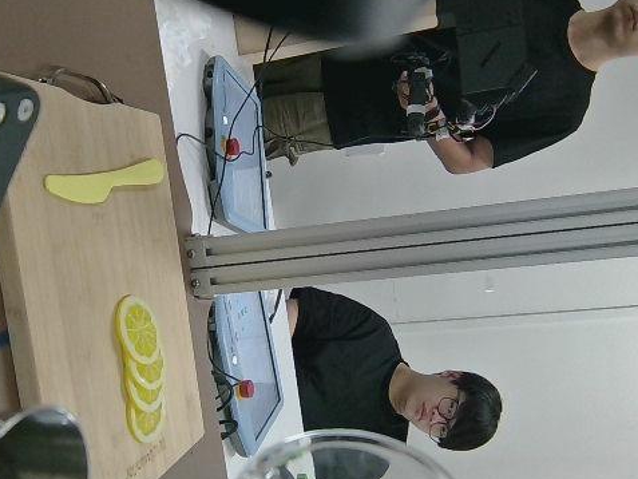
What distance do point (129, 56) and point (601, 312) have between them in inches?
89.58

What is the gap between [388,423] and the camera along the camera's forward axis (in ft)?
5.383

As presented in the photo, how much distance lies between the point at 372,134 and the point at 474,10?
1.646 feet

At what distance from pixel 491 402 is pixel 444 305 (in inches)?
40.06

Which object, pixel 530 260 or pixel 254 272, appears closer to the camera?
pixel 530 260

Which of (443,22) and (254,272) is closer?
(254,272)

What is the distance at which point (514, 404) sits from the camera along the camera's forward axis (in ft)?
8.312

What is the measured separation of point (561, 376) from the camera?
248.4 centimetres

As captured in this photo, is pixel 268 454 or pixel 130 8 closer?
pixel 268 454

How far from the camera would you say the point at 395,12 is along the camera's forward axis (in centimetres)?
8.3

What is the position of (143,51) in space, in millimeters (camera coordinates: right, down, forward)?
(-178, -191, 631)

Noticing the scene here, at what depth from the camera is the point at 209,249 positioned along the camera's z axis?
65.3 cm

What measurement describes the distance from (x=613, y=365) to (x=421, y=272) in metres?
2.155

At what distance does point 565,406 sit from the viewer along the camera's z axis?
249.5 cm

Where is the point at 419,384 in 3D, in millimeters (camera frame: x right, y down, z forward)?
(263, 382, 1625)

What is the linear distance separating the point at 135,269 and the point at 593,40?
1.338 meters

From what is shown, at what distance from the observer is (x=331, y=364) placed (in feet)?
5.229

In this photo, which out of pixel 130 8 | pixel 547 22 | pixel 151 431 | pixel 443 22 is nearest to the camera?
pixel 151 431

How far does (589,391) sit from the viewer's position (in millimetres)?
2471

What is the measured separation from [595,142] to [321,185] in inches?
41.22

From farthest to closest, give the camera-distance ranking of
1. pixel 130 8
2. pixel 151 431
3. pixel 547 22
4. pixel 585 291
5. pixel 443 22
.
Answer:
1. pixel 585 291
2. pixel 547 22
3. pixel 443 22
4. pixel 130 8
5. pixel 151 431

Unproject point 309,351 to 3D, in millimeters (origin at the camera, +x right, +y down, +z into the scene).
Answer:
(-24, 291, 1597)

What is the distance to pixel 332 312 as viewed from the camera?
5.401 ft
